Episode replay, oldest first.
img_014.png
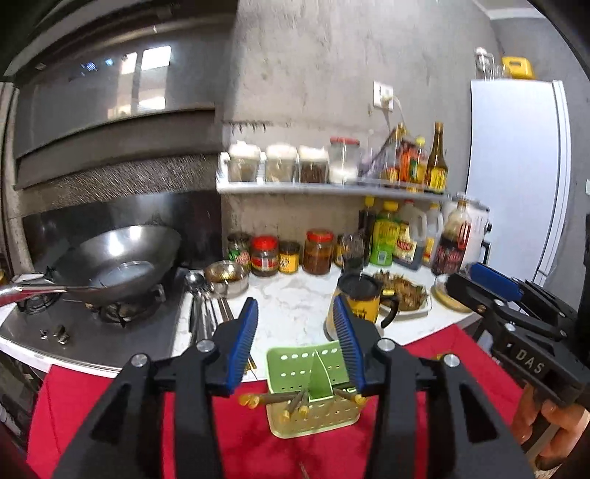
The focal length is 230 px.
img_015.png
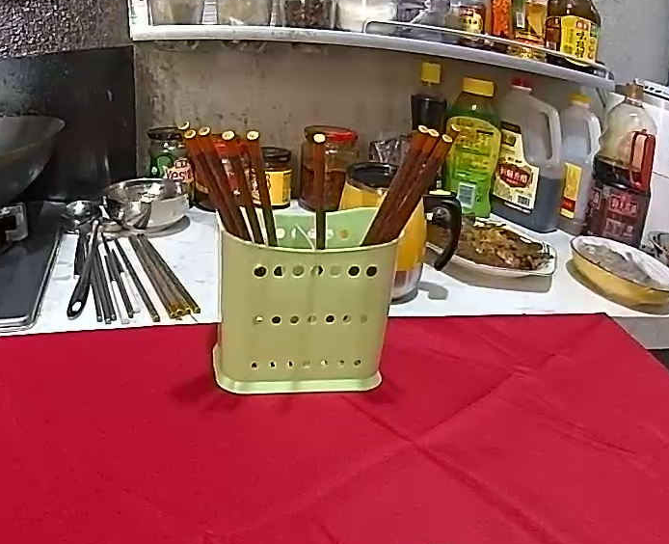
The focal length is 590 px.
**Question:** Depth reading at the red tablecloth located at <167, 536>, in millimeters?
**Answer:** 320 mm

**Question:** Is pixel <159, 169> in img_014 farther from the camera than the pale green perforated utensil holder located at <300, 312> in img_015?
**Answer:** Yes

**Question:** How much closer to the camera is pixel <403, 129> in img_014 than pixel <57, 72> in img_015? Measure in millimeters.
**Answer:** 216 mm

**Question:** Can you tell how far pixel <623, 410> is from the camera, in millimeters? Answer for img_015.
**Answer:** 527 mm

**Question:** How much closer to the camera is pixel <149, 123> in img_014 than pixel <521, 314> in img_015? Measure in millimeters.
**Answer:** 221 mm

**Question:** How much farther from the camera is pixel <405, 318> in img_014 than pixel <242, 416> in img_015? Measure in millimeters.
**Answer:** 79 mm

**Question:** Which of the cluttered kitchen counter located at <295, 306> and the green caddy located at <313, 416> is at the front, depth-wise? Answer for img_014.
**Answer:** The green caddy

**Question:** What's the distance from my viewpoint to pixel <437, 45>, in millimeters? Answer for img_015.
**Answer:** 840 mm

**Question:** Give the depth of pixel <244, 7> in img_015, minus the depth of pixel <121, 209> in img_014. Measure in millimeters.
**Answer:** 228 mm

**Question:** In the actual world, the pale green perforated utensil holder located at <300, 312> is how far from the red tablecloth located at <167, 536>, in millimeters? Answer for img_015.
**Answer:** 198 mm

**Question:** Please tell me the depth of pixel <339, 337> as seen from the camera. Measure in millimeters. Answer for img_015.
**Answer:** 472 mm

